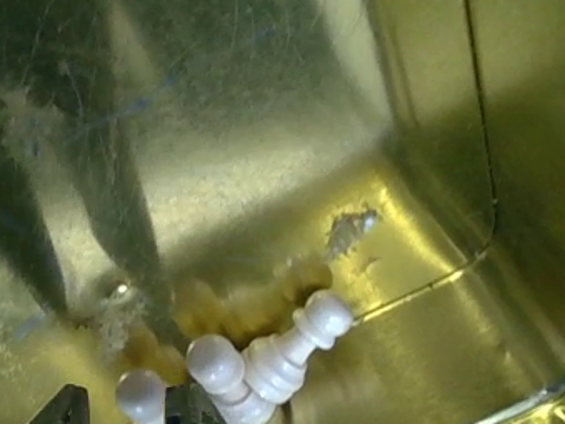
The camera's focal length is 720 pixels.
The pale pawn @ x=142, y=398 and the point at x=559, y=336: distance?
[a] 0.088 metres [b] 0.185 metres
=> a
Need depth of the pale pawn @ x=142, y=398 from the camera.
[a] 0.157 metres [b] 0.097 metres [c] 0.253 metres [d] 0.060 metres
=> a
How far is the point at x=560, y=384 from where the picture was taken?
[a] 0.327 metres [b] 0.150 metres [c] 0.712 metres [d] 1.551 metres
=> b
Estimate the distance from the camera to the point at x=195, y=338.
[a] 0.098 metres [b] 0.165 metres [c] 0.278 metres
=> b
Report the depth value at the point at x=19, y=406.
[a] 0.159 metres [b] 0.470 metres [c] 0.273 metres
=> a
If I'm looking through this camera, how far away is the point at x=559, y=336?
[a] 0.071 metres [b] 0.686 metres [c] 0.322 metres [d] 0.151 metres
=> d
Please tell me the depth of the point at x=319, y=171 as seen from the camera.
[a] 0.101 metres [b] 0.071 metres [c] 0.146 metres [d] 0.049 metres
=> c
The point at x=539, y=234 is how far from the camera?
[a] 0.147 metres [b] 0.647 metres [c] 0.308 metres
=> a
